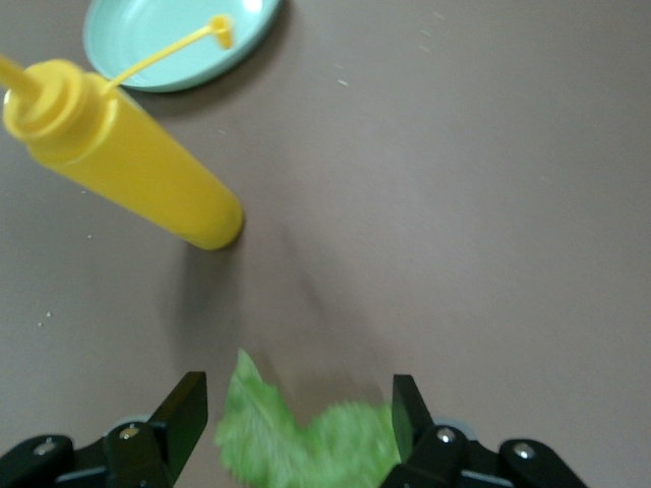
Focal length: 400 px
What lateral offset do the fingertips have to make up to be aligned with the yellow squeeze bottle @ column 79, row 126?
left by 9 centimetres
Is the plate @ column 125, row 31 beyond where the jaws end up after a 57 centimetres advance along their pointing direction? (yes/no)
no
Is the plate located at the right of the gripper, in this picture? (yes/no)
no
